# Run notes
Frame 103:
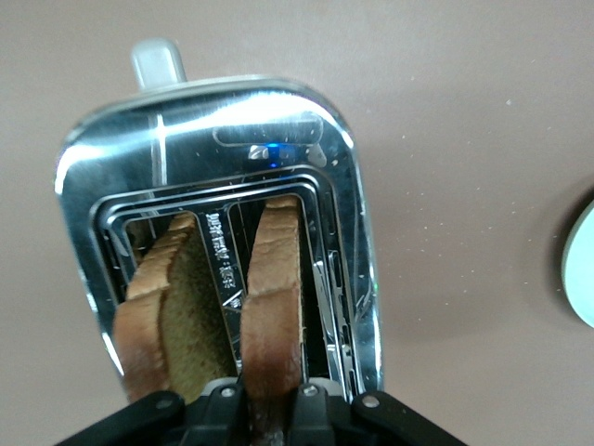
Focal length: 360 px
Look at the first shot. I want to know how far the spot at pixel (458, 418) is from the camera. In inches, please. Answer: 18.0 in
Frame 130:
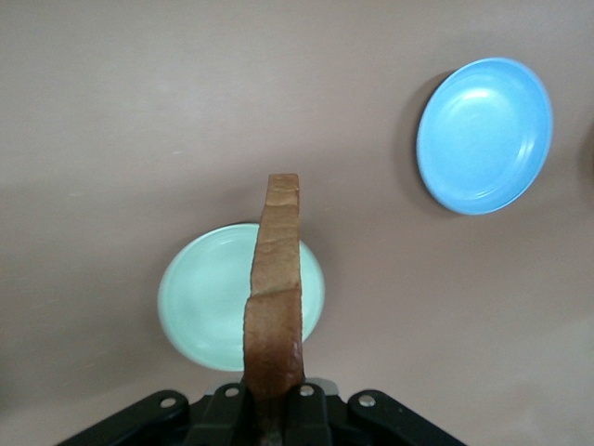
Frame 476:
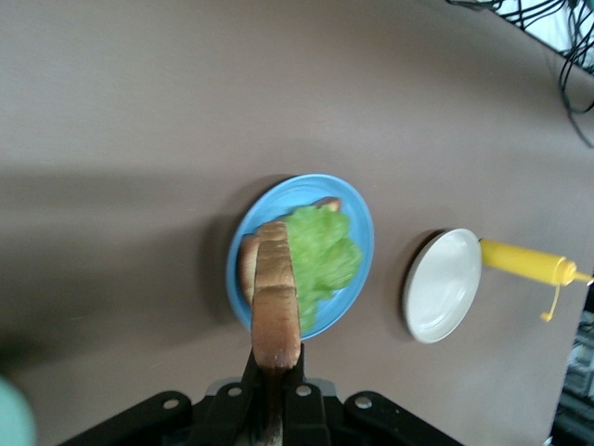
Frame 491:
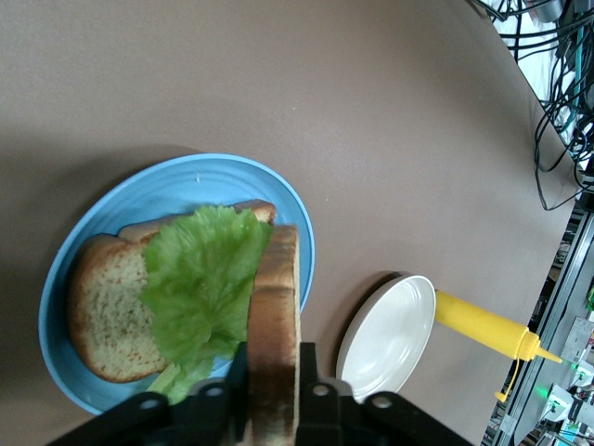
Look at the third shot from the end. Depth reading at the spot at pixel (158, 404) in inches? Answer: 4.2 in
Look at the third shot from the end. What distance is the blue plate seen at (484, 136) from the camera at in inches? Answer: 19.1 in
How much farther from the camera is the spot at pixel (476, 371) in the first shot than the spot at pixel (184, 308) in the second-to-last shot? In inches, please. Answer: 2.7 in
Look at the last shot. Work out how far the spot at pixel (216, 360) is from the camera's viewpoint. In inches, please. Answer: 8.2 in
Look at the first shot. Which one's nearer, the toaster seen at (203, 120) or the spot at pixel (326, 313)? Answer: the toaster seen at (203, 120)
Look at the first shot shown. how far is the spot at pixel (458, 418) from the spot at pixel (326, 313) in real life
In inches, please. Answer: 15.0 in
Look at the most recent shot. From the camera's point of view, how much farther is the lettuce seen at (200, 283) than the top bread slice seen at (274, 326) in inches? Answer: 3.1 in
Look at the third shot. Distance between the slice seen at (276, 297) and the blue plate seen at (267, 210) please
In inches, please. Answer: 9.9 in
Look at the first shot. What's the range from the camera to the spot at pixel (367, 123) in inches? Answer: 13.4 in
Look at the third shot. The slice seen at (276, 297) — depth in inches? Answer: 5.8 in
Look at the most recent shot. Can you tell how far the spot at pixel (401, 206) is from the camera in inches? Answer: 17.3 in
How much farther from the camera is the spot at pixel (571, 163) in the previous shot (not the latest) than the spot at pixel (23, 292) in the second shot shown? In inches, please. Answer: 17.5 in
